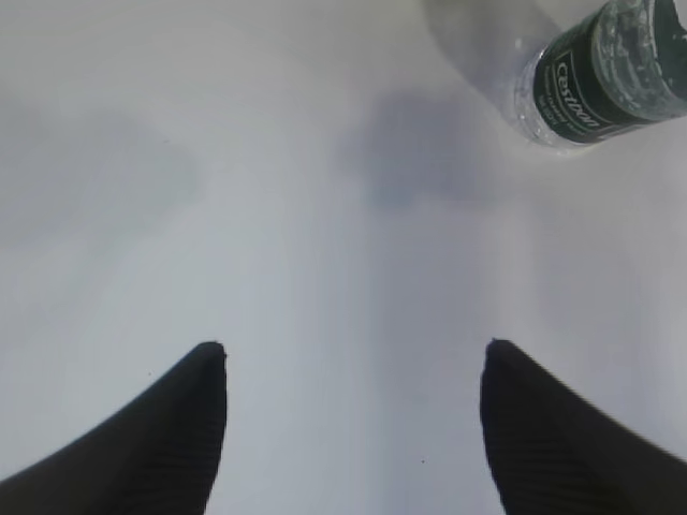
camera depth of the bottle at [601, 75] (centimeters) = 21.8
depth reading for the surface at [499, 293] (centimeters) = 29.4
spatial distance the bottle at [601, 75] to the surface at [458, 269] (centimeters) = 11.9
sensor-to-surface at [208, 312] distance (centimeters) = 27.5
